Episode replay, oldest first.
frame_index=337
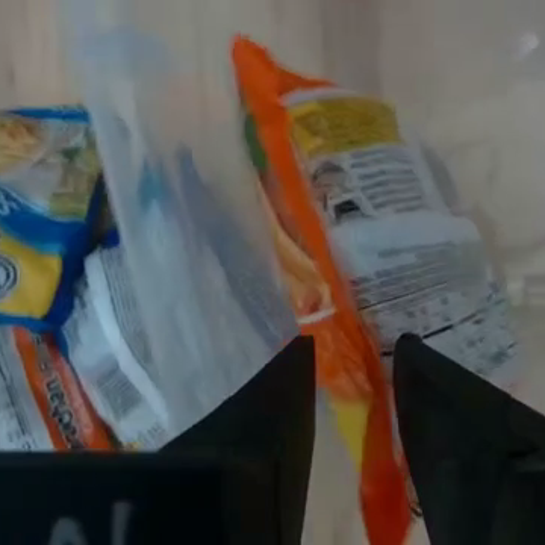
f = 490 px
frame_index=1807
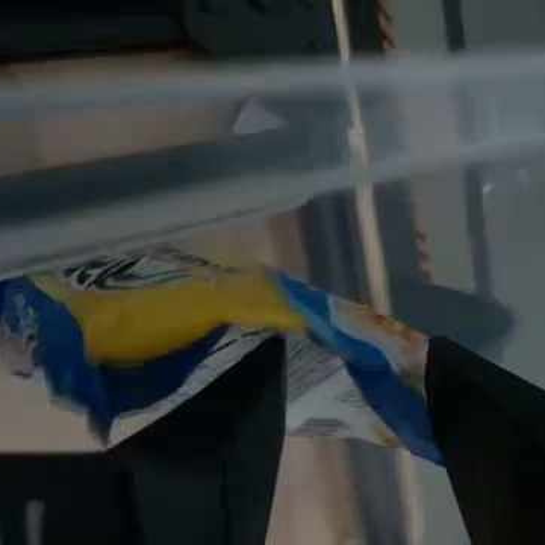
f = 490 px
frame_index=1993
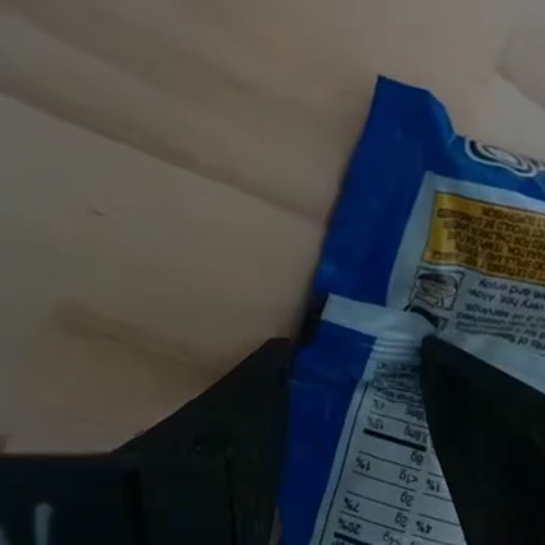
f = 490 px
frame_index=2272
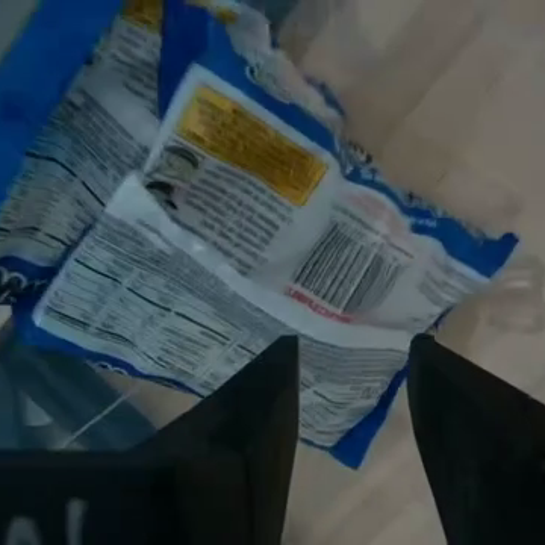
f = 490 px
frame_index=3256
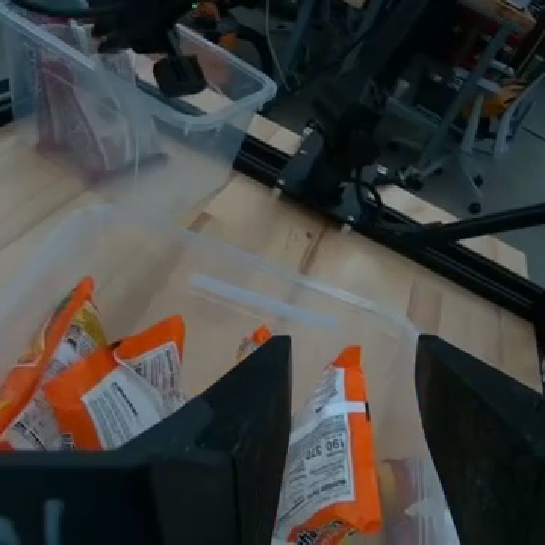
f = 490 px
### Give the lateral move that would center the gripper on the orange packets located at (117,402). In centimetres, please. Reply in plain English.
About 12.5 cm left.

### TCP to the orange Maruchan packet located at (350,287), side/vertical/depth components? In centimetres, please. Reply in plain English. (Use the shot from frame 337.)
Estimate: 0.3 cm left, 1.6 cm up and 0.5 cm forward.

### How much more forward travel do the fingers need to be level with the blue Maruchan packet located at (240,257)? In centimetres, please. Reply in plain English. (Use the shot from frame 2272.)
2.3 cm forward.

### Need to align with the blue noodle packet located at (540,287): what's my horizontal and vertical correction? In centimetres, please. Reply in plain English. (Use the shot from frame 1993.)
Correction is 3.9 cm right and 1.6 cm up.

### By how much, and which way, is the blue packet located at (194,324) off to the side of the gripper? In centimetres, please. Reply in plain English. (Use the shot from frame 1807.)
Looks like 3.6 cm left.

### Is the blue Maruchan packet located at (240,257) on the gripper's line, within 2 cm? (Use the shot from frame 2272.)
No

